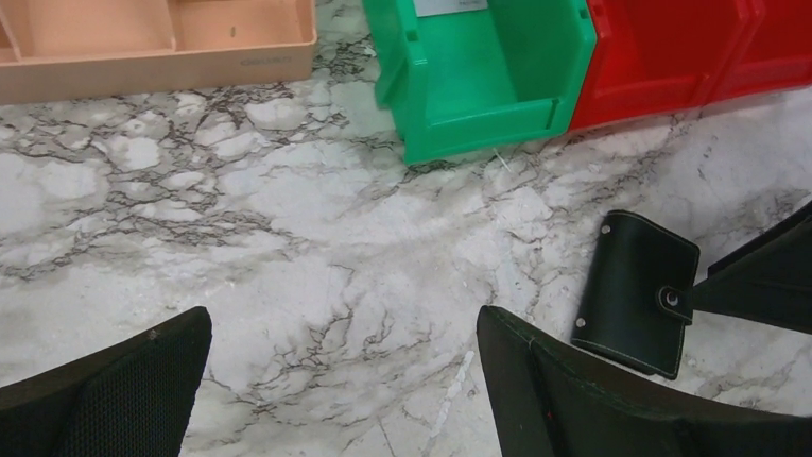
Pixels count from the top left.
hand lateral shift for the peach organizer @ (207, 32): left 9.7 cm
approach-axis distance from the fingertips to the peach organizer: 23.1 cm
